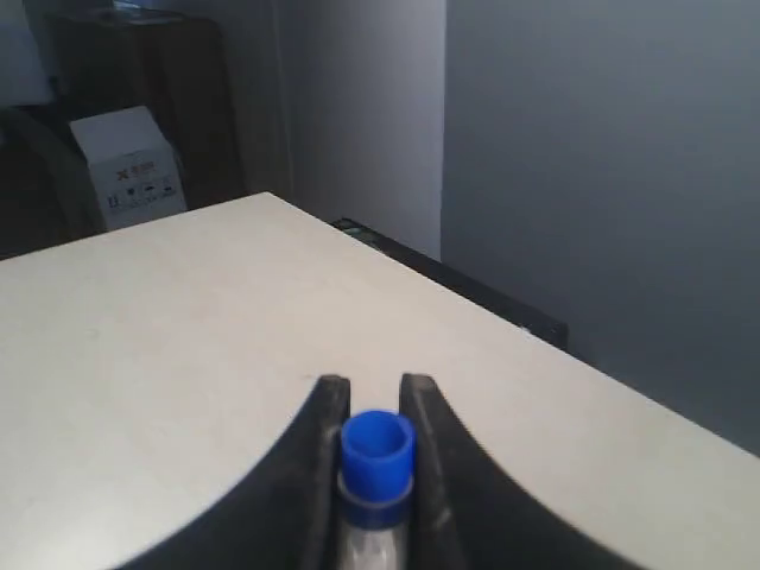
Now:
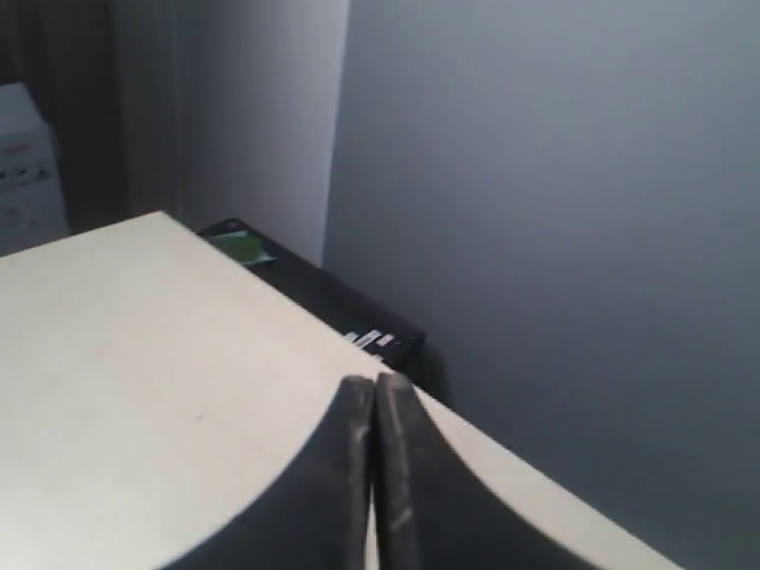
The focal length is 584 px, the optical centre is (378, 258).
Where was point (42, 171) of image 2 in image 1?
[168, 188]
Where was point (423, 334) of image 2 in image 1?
[564, 325]
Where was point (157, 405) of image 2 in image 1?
[255, 367]
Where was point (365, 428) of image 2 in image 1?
on the gripper
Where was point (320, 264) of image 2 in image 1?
[438, 258]
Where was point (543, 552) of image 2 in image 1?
on the gripper
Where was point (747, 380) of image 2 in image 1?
out of view
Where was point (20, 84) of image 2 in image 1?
[143, 107]
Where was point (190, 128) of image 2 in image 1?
[303, 136]
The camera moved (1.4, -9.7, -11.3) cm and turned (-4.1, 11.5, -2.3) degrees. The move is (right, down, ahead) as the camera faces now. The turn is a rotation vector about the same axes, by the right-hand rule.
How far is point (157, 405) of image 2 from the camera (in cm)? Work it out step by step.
Match in image 1: (255, 367)
Lens distortion: small
With the camera's turn undone = (255, 367) rotated by (4.1, -11.5, 2.3) degrees = (124, 322)
Disparity in y = 322 − 405 = -83 px
Pixels from centre = 322 − 258 = 64 px
Depth = (focal length × move down − pixels from centre × move ahead) / disparity = (584 × (-9.7) − 64 × (-11.3)) / (-83) = (-5664.8 − (-723.2)) / (-83) = -4941.6 / (-83) = 59.5 cm
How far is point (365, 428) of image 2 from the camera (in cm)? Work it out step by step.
Match in image 1: it moves with the camera, so can't triangulate
Depth by eye ≈ 9.3 cm
